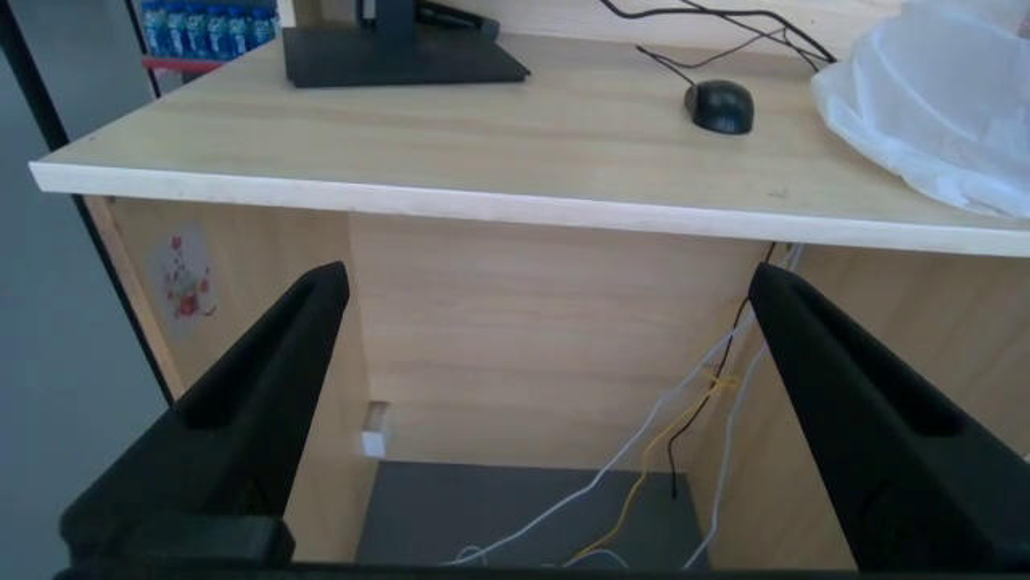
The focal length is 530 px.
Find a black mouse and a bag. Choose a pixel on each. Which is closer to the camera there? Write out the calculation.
Black mouse: at (716, 102), depth ≈ 43.4 cm
Bag: at (924, 99), depth ≈ 35.9 cm
Compare the depths: 35.9 < 43.4
Closer to the camera: bag
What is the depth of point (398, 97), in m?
0.454
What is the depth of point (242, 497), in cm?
7.9
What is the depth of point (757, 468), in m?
0.918
